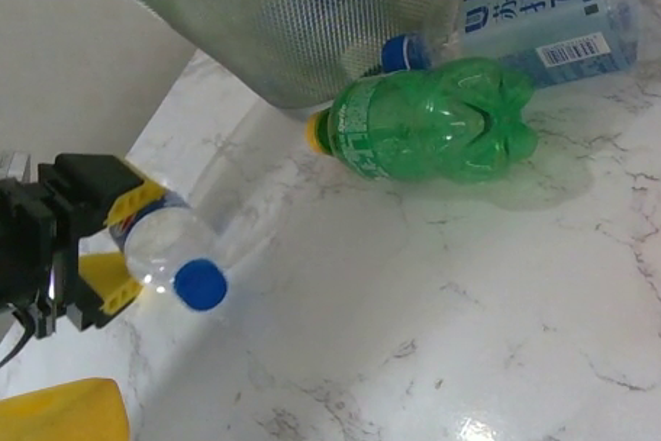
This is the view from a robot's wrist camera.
> Which object is physically narrower, the blue cap at x=202, y=285 or the green bottle at x=450, y=122?
The blue cap.
> would the blue label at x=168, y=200 travel farther from the camera or closer to it on its way to the green bottle at x=450, y=122?
Closer.
> For a robot that picked up the blue label, which way would it carry it to reach the green bottle at x=450, y=122, left or right in the frame?
Right.
> On screen, is the green bottle at x=450, y=122 positioned down or up compared with the blue cap at x=202, y=285?
Up.
> Judging by the image, which way, down or up, should the blue label go to reach the green bottle at x=450, y=122?
Up.
> In the wrist camera image, does the green bottle at x=450, y=122 need to be moved right or left to be at the blue-labelled bottle at x=579, y=12?
Right.
> Toward the green bottle at x=450, y=122: must the blue cap at x=202, y=285 shift left or right in the frame?
Right.
